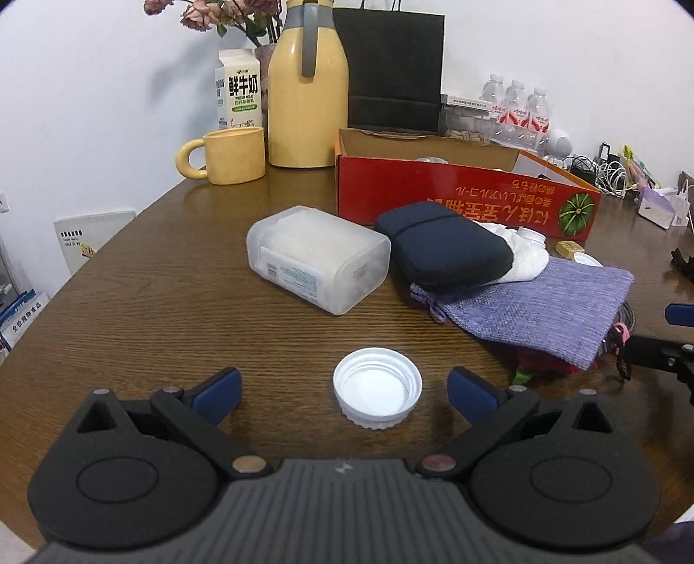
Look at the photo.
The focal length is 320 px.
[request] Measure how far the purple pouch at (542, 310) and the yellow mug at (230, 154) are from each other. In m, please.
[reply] 0.429 meters
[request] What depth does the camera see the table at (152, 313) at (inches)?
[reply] 8.0 inches
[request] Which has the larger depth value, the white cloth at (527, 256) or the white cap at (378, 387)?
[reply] the white cloth
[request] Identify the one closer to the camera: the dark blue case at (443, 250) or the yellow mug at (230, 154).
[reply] the dark blue case
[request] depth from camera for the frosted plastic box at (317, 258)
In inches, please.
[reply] 7.7 inches
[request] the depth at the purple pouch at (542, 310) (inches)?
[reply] 6.4 inches
